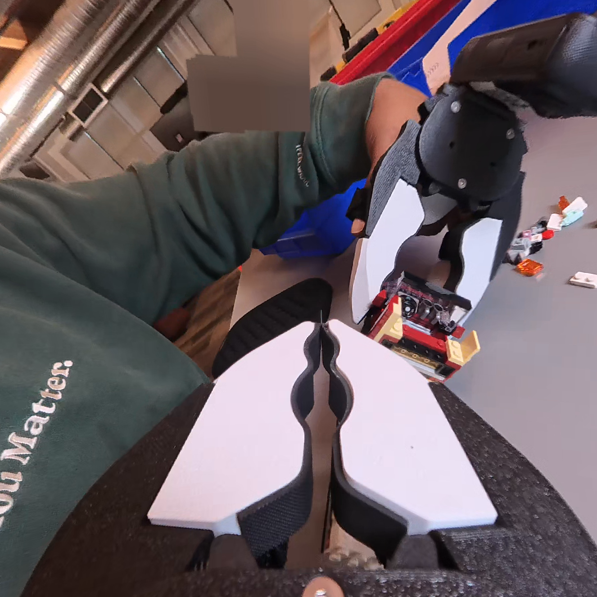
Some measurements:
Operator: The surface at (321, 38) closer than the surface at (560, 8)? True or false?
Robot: False.
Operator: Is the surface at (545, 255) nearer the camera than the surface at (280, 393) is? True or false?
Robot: False.
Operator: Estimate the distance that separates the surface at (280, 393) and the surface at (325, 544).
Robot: 17.2 centimeters.
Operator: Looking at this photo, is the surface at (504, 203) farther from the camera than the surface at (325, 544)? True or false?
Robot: True.
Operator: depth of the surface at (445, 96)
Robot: 22.6 centimeters.
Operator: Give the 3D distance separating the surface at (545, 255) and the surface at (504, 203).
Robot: 5.9 centimeters.
